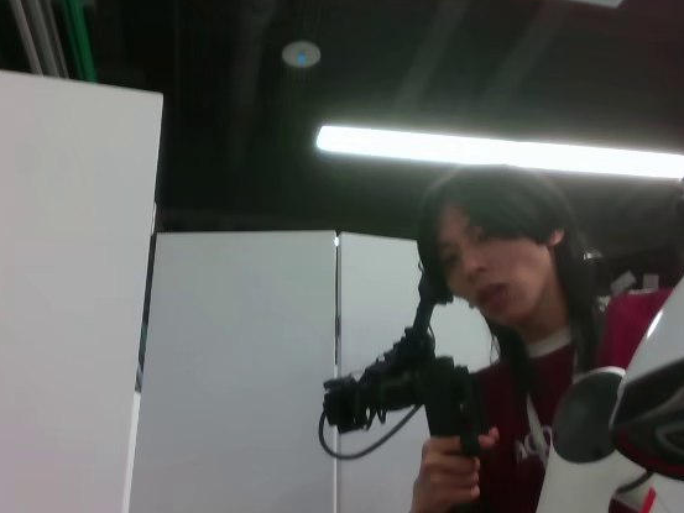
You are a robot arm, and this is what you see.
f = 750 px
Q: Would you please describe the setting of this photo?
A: It is an indoor space with tall white panels, a dark ceiling and a long bright light.
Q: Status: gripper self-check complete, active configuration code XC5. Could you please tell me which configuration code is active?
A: The active configuration code is XC5.
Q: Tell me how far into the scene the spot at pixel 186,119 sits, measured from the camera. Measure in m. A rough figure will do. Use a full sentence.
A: From the lens, the spot at pixel 186,119 is about 4.1 m away.
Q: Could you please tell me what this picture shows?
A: A person with long dark hair and a red top is holding a black device with a cable, with white panels behind them and a bright light overhead.
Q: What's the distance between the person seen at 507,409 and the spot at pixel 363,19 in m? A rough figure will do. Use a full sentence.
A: A straight line from the person seen at 507,409 to the spot at pixel 363,19 would be 2.8 m long.
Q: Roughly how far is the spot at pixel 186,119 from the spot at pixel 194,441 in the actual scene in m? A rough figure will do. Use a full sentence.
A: The estimated distance from the spot at pixel 194,441 to the spot at pixel 186,119 is 3.0 m.
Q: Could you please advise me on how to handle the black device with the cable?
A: Please hold it steadily by its grip and take care not to snag or pull the cable.
